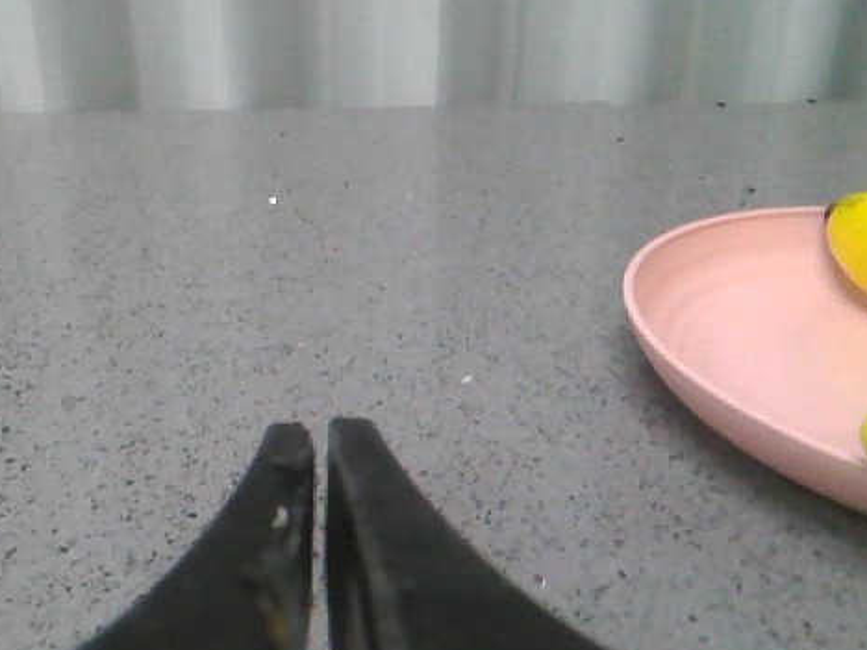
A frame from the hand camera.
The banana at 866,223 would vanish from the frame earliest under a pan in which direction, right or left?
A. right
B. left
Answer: B
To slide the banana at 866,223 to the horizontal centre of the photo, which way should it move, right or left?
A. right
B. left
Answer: B
